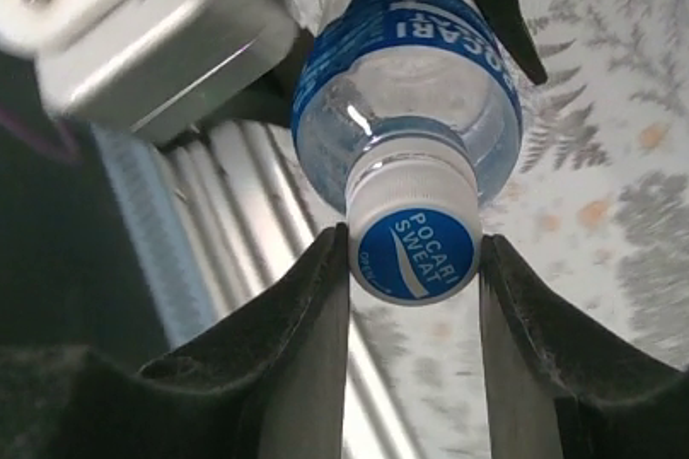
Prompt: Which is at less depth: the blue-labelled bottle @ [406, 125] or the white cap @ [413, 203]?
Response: the white cap

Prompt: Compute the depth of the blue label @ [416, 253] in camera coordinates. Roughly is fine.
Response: 14 cm

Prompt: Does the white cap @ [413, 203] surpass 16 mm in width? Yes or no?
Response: yes

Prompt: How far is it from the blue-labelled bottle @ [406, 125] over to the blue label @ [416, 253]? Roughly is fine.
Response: 3 cm

